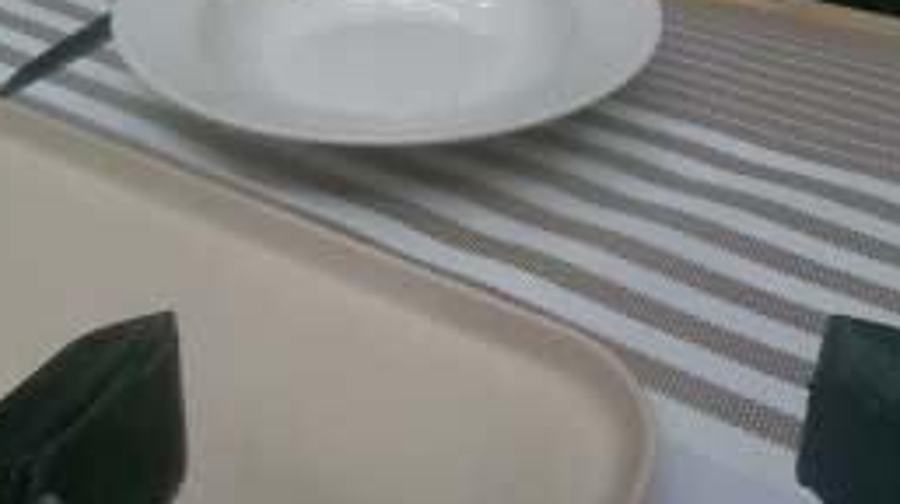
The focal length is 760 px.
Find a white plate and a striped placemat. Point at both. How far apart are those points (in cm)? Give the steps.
White plate: at (386, 22), depth: about 34.2 cm
Striped placemat: at (744, 201), depth: about 26.8 cm
Difference across the image: about 15.8 cm
Depth difference = 34.2 - 26.8 = 7.4 cm
Straight-line distance = sqrt(difference across the image^2 + depth difference^2) = sqrt(15.8^2 + 7.4^2) = 17.4 cm
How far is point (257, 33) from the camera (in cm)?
32.7
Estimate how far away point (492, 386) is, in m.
0.21
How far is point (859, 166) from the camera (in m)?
0.28
